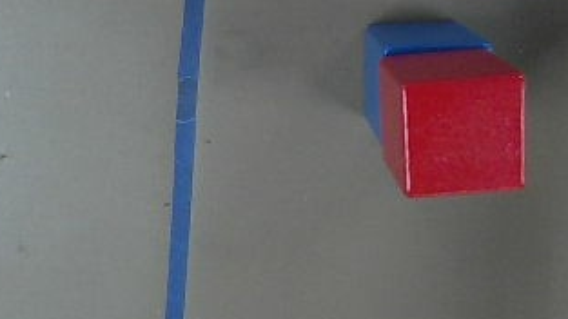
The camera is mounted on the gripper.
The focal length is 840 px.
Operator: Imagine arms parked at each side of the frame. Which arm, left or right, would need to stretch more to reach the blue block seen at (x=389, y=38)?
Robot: left
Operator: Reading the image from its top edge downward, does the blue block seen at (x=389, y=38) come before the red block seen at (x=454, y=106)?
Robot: yes
